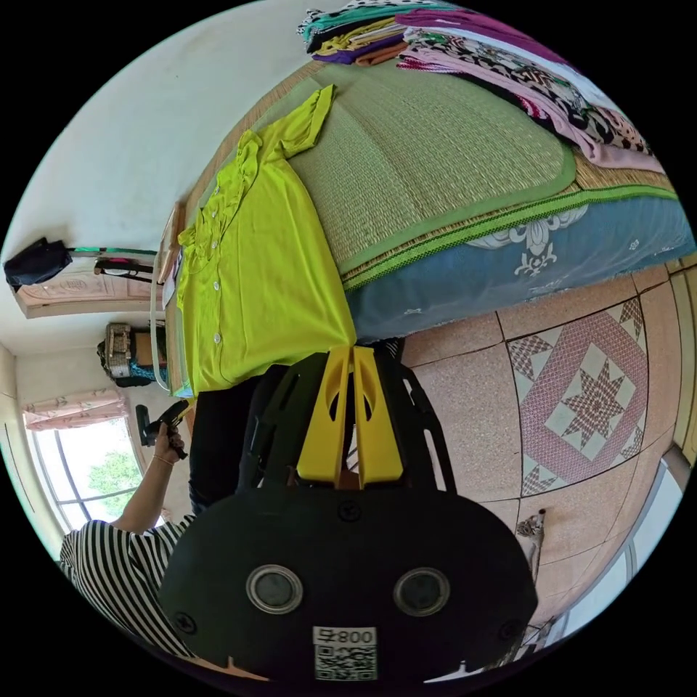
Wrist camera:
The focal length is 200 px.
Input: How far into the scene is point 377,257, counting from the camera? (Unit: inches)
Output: 7.6 inches or so.
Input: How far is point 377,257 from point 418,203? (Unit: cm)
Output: My estimate is 7.0 centimetres.
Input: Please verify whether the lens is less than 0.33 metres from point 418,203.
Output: Yes.
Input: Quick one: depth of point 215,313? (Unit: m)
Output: I'd say 0.419 metres.
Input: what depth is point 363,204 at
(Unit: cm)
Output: 19.7 centimetres, roughly.
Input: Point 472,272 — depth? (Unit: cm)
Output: I'd say 17.6 centimetres.
